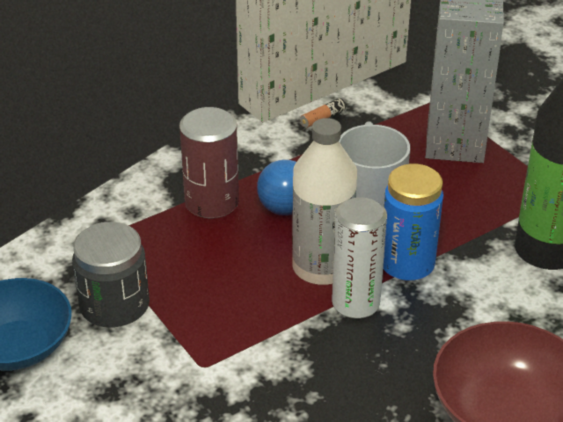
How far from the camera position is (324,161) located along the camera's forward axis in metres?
1.22

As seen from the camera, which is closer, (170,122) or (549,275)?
(549,275)

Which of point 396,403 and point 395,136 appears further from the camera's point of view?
point 395,136

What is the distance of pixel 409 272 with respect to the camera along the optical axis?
129.9 centimetres

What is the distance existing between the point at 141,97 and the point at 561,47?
61.12 inches

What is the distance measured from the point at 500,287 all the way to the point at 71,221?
1.671 feet

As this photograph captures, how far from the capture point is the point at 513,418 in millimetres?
1157

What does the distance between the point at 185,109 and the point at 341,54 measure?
146.5 cm

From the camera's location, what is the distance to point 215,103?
9.899ft

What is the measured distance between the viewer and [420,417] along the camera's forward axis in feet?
3.82

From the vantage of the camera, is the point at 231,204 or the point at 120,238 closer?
the point at 120,238

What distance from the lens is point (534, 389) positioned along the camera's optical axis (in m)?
1.19

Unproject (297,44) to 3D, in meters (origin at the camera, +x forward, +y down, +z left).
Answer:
(1.508, -0.216, -0.021)

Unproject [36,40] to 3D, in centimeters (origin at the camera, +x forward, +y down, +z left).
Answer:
(325.3, -47.9, 68.5)

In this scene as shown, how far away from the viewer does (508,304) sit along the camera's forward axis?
1286 millimetres

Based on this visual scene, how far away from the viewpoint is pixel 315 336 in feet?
4.10

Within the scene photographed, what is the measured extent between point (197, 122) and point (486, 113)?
362 mm
